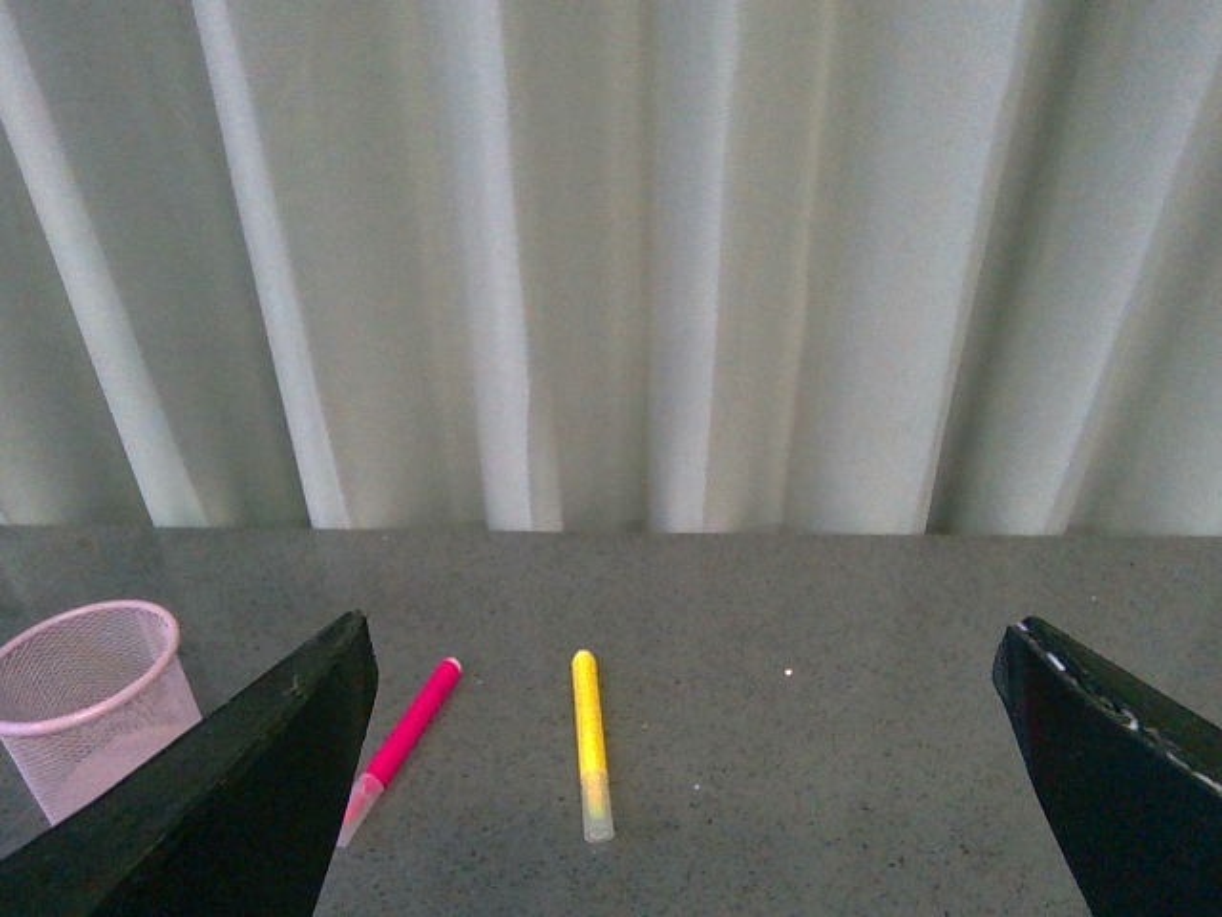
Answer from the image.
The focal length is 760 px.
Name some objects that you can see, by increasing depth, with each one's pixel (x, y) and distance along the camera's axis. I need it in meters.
- pink mesh basket: [88, 694]; 0.399 m
- yellow marker: [592, 759]; 0.424 m
- pink marker: [390, 757]; 0.430 m

